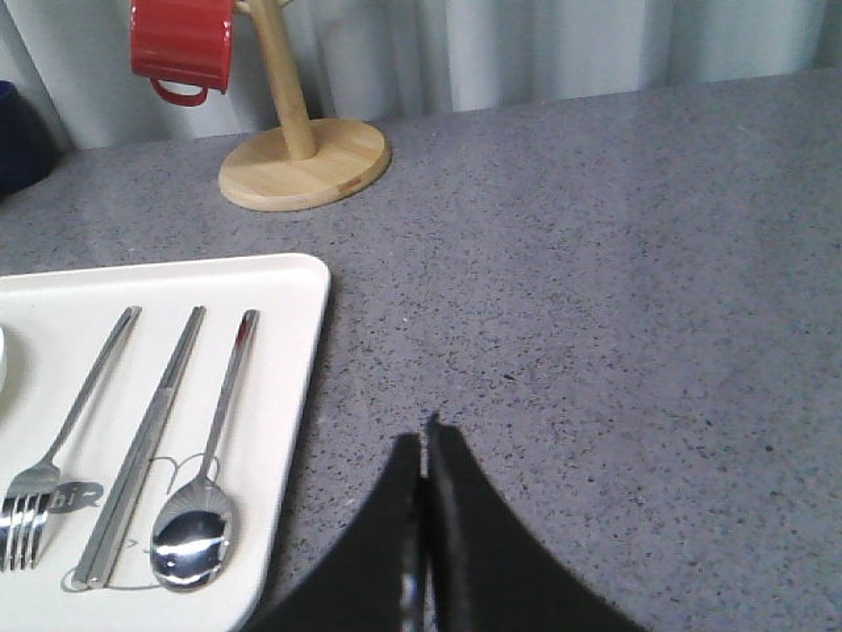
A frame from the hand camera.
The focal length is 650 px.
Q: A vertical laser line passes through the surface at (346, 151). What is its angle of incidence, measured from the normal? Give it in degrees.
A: 1 degree
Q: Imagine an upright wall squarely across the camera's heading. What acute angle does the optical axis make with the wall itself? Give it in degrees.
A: 49 degrees
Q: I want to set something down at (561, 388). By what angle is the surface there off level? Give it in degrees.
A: 0 degrees
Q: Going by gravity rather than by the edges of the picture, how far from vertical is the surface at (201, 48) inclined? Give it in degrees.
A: 6 degrees
